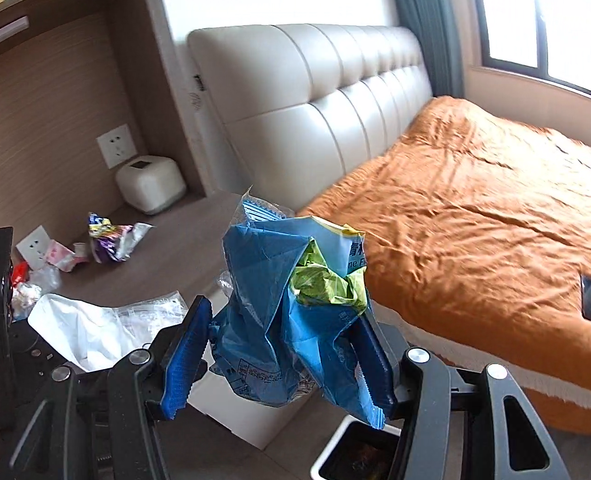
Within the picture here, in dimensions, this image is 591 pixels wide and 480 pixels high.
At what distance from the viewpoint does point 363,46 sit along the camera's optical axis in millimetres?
963

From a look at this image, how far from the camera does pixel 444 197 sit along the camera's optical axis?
85.8 centimetres

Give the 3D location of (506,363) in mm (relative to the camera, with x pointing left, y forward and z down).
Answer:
(-520, 503, 303)

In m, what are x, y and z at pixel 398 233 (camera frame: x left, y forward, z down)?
(-0.287, 0.760, -0.017)

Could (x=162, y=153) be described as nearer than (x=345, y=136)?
Yes

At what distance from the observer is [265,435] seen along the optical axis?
698mm

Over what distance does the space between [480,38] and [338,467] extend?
259.3 cm

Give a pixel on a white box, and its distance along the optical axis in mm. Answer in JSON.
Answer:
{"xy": [149, 182], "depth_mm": 494}

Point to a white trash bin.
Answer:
(356,459)

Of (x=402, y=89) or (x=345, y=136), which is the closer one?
(x=345, y=136)

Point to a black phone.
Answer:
[590,298]

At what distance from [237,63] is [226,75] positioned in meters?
0.04

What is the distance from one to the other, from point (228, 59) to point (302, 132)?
28.9 centimetres

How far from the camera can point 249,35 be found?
61.6 cm

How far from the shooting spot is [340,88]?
90.1 centimetres

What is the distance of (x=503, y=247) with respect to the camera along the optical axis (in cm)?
65.2

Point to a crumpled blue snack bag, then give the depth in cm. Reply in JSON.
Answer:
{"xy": [293, 316], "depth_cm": 8.9}

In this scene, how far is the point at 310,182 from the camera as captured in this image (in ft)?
2.67

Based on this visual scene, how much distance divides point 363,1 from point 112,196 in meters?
1.61

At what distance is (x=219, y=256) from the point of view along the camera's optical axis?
15.62 inches
